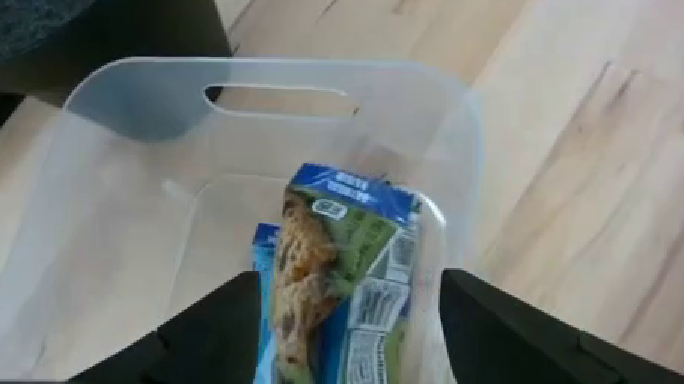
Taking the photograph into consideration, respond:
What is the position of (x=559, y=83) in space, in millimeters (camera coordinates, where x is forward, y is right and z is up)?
(224, 96, 48)

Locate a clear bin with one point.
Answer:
(125, 145)

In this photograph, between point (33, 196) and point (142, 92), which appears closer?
point (142, 92)

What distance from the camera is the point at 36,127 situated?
0.911 ft

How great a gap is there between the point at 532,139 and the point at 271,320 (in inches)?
5.37

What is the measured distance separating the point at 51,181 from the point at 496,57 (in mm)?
241

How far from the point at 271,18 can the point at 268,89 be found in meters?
0.045

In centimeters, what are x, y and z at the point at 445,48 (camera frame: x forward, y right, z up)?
(24.1, 4.9, 6.9)

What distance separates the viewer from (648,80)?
0.710 ft

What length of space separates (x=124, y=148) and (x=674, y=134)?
0.847 feet

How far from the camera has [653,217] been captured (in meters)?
0.197

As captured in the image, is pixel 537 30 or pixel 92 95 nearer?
pixel 92 95

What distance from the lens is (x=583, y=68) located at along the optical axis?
22.4 centimetres

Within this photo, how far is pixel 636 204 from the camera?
200mm

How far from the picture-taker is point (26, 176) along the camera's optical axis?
26.6 centimetres

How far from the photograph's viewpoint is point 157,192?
0.801 ft

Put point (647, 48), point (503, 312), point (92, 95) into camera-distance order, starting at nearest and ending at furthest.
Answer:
point (503, 312), point (92, 95), point (647, 48)

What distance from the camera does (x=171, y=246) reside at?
9.14 inches
